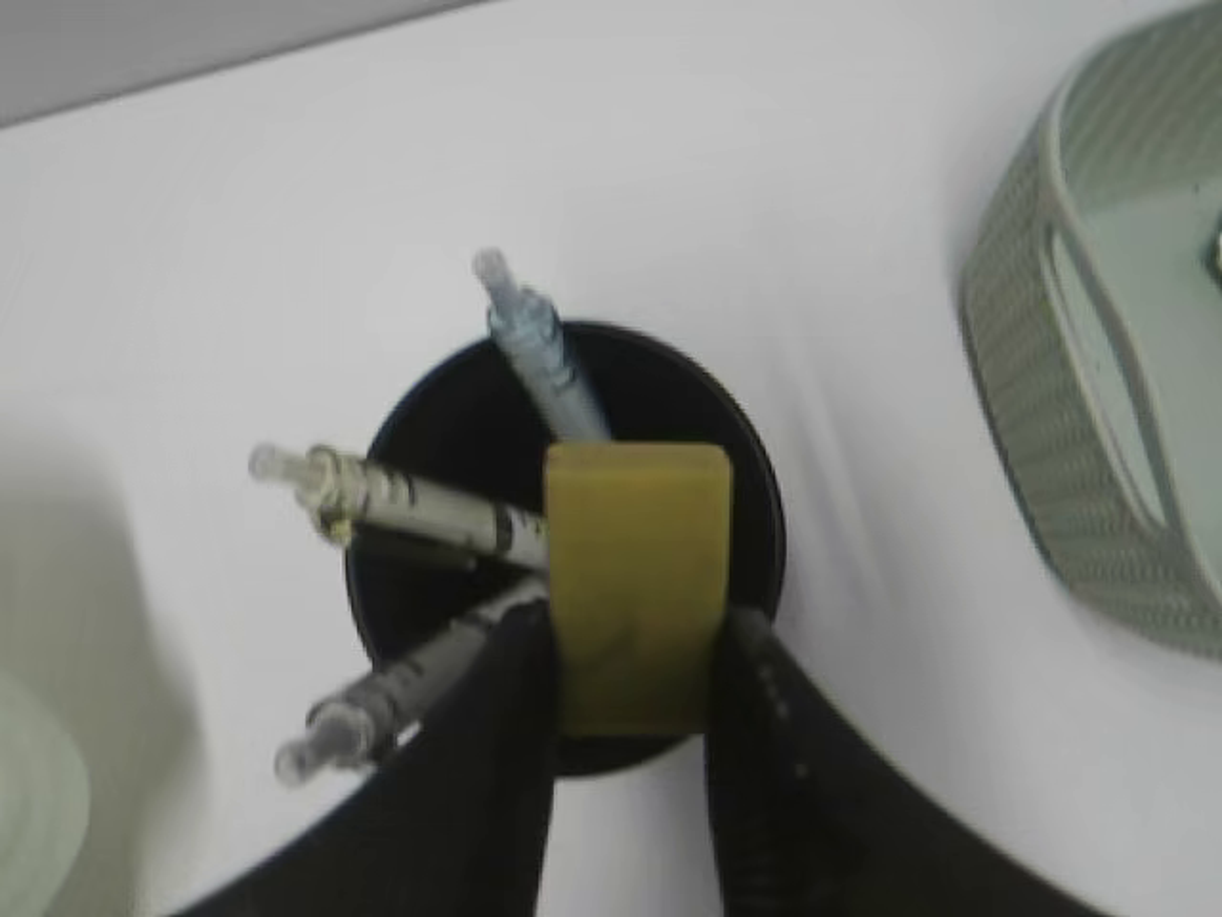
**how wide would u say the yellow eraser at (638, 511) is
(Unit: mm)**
Approx. 21 mm

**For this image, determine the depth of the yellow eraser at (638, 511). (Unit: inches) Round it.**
Approx. 4 in

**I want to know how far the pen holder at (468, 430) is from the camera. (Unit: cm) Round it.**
Approx. 20 cm

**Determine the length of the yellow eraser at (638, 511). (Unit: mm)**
Approx. 36 mm

